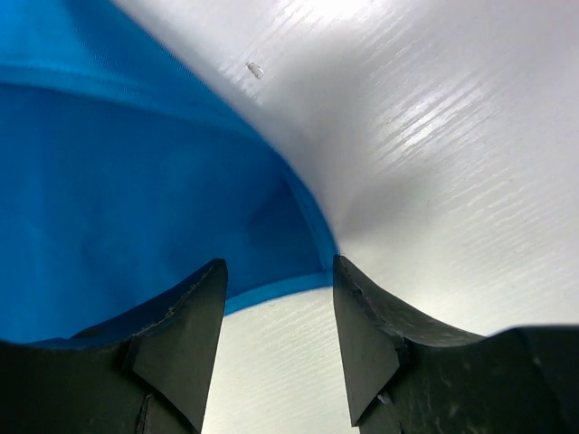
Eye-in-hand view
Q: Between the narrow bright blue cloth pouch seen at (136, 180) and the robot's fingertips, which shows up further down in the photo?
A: the robot's fingertips
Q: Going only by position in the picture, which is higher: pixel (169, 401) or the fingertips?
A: the fingertips
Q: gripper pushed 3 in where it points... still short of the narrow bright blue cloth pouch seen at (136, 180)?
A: no
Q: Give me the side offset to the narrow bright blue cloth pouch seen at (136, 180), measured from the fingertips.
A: 62 mm left
